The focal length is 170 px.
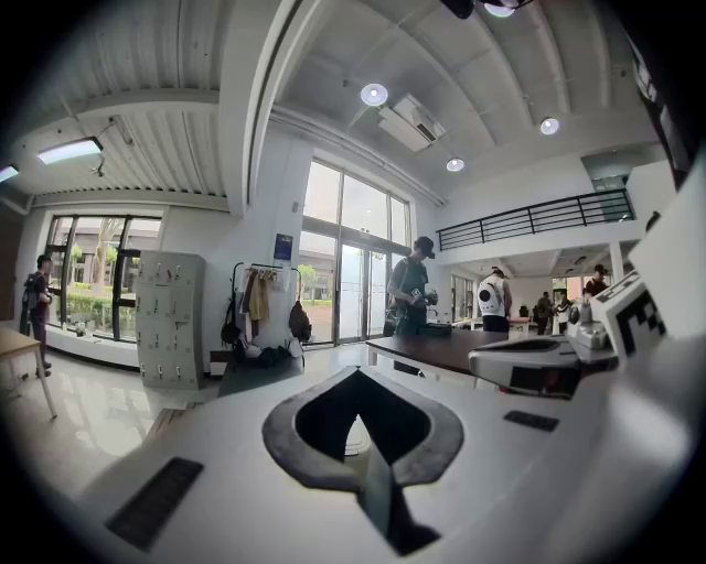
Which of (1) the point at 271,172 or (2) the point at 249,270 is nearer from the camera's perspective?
(2) the point at 249,270

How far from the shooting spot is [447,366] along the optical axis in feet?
2.32

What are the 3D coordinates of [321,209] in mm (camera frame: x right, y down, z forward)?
(-794, -1686, 3565)

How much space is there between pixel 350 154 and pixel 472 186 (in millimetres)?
4266

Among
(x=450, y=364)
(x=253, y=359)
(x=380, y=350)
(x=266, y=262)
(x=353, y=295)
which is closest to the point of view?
(x=450, y=364)

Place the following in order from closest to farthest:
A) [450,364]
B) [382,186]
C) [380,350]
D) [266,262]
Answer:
[450,364], [380,350], [266,262], [382,186]

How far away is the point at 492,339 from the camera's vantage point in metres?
1.11

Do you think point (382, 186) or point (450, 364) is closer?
point (450, 364)

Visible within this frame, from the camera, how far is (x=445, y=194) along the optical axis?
5.47 meters

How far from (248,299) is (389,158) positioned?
504.9 centimetres

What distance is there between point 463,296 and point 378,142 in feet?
23.12

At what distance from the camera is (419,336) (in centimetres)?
142.8

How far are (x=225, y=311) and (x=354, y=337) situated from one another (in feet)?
9.06

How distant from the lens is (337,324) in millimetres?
3616

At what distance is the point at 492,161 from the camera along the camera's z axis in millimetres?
3566

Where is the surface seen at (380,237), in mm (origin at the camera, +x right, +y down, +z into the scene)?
(658, -1292, 4518)

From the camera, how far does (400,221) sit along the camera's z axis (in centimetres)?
511.5

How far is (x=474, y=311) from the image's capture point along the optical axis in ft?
23.85

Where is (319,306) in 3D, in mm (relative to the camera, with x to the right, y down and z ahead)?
(-792, 499, 3483)

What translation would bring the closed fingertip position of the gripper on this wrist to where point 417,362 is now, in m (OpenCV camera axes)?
(0.337, 0.397, 0.747)

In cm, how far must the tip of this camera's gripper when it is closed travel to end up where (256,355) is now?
264.1

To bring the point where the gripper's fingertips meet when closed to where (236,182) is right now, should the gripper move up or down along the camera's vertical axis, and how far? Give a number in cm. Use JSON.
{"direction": "up", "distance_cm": 126.1}

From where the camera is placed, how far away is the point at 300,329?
99.25 inches

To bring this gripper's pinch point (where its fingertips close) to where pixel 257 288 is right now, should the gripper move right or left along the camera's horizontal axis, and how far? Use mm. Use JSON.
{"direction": "left", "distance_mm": 1407}

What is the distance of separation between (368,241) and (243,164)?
329.8cm

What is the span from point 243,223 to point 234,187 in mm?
912

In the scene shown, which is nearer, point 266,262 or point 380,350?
point 380,350
